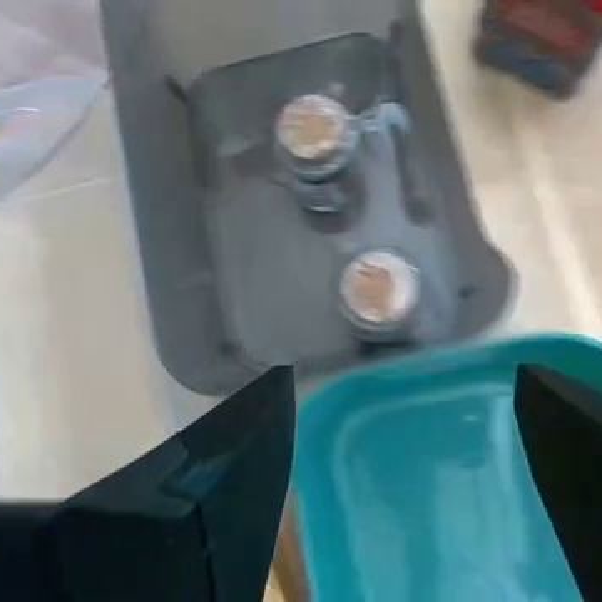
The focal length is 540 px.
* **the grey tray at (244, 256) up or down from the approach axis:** Down
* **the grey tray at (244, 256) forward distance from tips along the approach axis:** 0.188 m
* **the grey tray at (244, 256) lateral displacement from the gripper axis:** Left by 0.067 m
